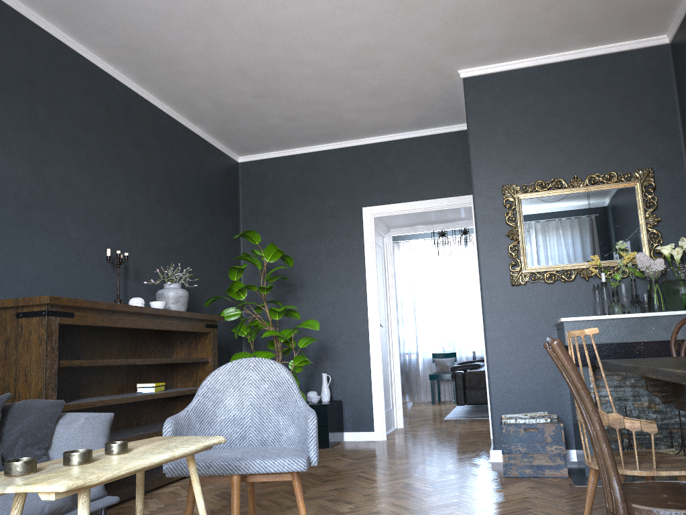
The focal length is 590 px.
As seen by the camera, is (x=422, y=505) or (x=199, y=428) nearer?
(x=199, y=428)

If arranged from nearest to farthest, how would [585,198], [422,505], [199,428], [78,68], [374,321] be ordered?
[199,428], [422,505], [78,68], [585,198], [374,321]

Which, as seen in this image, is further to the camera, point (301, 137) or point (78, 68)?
point (301, 137)

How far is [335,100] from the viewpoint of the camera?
203 inches

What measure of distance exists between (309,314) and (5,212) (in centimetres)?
319

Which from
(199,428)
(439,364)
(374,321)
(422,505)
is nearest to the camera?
(199,428)

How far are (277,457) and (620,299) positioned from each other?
9.00 ft

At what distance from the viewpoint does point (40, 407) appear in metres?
2.55

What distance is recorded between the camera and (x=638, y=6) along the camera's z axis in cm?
394

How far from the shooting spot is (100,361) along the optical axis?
3.44 m

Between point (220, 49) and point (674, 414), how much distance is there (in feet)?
13.2

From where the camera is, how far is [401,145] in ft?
19.7

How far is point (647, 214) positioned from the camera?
4.20 m

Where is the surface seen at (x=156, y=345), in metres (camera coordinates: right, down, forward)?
(-1.45, 0.60, 4.60)

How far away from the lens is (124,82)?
4.57 meters

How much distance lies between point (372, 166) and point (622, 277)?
2.72m

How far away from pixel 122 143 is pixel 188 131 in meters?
1.06

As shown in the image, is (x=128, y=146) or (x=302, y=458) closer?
(x=302, y=458)

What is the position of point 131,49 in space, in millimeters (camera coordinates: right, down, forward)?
(-1488, -1527, 4183)

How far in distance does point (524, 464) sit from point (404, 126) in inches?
134

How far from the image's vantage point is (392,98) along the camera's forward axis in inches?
204

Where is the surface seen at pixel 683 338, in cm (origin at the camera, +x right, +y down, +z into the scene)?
(203, 43, 353)

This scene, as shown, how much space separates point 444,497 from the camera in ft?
10.8
